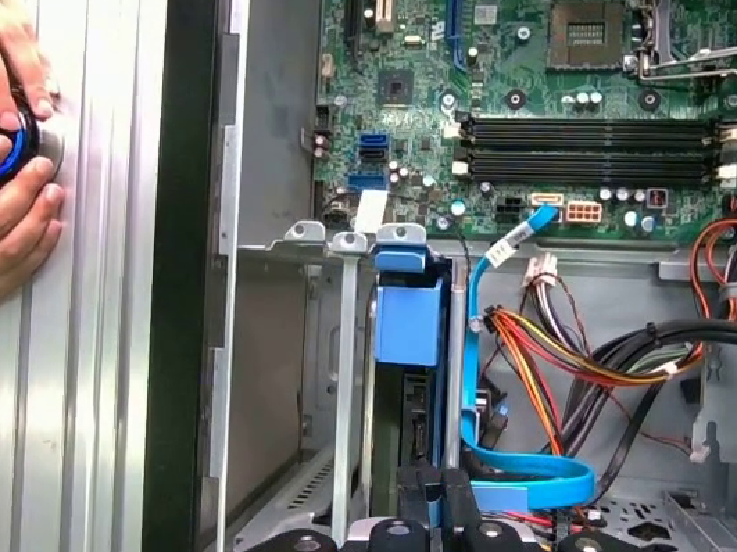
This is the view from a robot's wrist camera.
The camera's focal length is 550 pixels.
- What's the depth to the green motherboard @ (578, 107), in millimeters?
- Roughly 312 millimeters from the viewpoint.
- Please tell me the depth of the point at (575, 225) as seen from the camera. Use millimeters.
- The camera is 311 millimeters from the point at (575, 225).
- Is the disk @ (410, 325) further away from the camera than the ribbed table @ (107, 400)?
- no
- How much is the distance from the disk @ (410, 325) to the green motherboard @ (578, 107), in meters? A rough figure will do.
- Just about 0.20 meters.
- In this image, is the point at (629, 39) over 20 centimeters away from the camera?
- yes
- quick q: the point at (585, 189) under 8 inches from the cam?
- no
